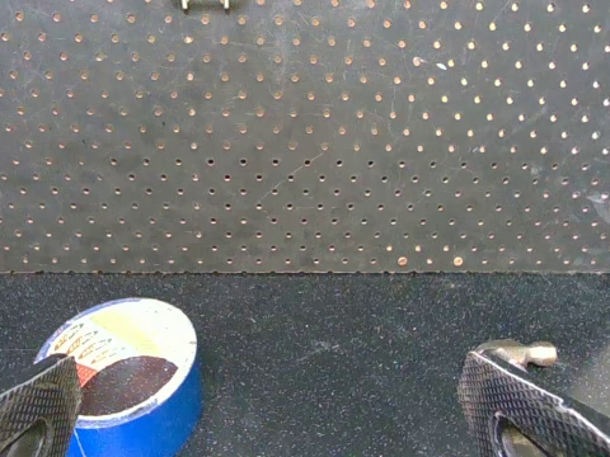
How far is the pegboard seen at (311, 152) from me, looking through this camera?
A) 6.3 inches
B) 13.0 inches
B
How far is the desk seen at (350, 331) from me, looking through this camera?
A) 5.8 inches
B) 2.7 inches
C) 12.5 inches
C
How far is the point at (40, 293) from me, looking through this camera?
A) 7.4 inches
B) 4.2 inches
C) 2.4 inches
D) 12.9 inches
D
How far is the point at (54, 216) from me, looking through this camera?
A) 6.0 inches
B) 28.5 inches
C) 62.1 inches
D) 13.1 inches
D
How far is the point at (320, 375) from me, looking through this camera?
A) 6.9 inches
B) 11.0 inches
B
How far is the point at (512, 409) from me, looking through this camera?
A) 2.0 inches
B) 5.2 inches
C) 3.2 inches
C
